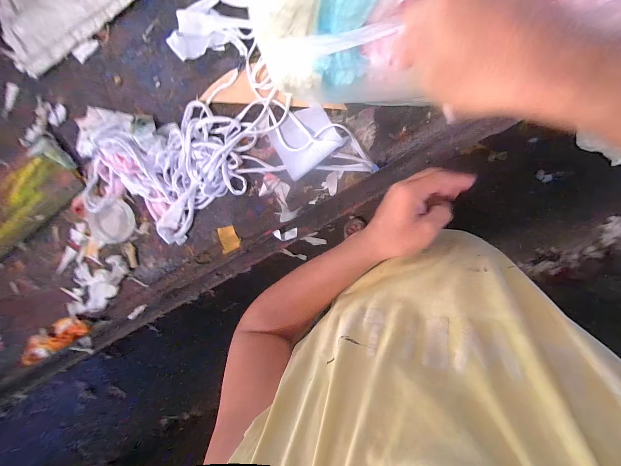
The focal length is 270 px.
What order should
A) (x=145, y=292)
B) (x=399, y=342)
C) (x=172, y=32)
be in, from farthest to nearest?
(x=145, y=292) > (x=172, y=32) > (x=399, y=342)

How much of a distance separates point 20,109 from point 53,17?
0.782 ft

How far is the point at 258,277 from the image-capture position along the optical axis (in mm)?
540

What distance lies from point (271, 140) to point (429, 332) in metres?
0.408

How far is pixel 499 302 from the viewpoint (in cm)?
28.0

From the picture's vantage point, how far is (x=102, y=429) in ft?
1.859

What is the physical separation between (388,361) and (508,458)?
0.331ft

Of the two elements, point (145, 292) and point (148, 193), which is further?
point (145, 292)

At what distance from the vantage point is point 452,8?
0.574 ft

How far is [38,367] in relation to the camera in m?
0.609

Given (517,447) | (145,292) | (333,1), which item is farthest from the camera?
(145,292)

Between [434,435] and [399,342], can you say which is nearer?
[434,435]

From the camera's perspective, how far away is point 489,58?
17.0 cm

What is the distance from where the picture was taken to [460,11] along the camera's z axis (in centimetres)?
17.2

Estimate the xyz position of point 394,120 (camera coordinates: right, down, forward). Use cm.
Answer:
(15.1, -20.2, 47.9)

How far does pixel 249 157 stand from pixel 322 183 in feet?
0.486

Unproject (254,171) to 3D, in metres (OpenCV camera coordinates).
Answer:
(-0.108, -0.119, 0.512)

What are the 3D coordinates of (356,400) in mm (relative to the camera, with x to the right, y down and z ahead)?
(40, 146, 233)

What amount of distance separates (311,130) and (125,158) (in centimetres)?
35.3

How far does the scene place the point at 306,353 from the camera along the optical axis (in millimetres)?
329

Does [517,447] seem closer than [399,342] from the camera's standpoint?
Yes

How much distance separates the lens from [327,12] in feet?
0.795

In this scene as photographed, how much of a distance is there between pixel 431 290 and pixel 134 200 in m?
0.577
